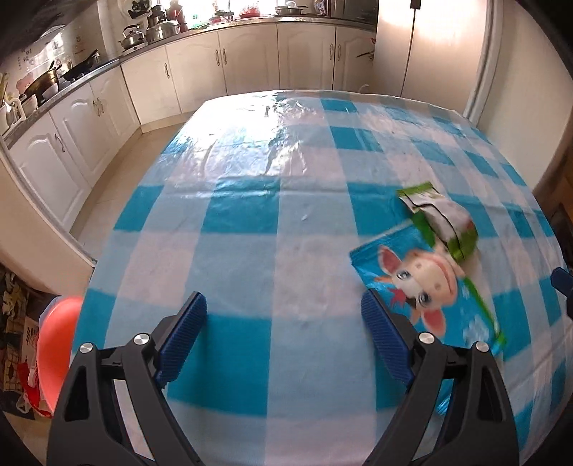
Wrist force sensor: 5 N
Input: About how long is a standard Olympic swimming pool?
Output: About 50 metres
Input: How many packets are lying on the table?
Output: There are two packets on the table.
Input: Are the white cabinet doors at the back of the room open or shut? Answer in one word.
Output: Shut
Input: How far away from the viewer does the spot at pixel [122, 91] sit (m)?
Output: 1.095 meters or so.
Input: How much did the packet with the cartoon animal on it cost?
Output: I can't tell its price from the photo.
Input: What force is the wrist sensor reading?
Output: 5 N
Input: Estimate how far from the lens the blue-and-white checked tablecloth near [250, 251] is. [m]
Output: It's 0.144 meters away.
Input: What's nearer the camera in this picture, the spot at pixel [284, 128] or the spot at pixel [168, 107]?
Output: That would be the spot at pixel [284, 128].
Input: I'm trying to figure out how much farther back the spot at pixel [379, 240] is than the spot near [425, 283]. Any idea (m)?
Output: Roughly 0.026 meters.
